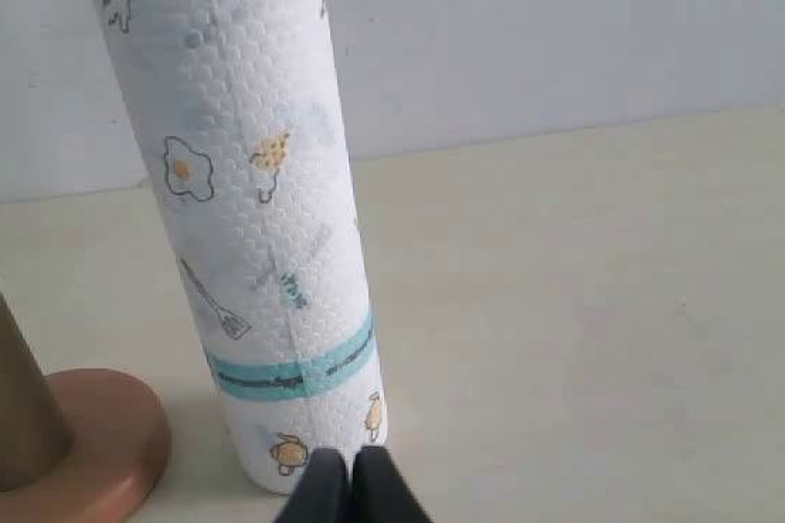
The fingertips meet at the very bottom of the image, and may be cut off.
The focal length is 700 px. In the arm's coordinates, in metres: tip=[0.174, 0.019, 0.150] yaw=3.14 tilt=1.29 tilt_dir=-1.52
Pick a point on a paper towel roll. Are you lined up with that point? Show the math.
Paper towel roll: pixel (230, 85)
Spot straight below the gripper: below the picture
Error right in the picture ≈ -0.036 m
Error up in the picture ≈ 0.157 m
Picture right, in the arm's axes = (cos(yaw), sin(yaw)) = (cos(3.14), sin(3.14)) = (-1.000, 0.002)
Picture up, in the arm's axes = (-sin(yaw), cos(yaw)) = (-0.002, -1.000)
Move = error right · picture right + error up · picture up = -0.036 · (-1.000, 0.002) + 0.157 · (-0.002, -1.000) = (0.036, -0.157) m
Target = tip + move = (0.174, 0.019) + (0.036, -0.157) = (0.210, -0.138) m
Distance to move = √(0.036² + (-0.157)²) = 0.161 m
Lined up (within 0.02 m)? 0.161 ≥ 0.02, so no
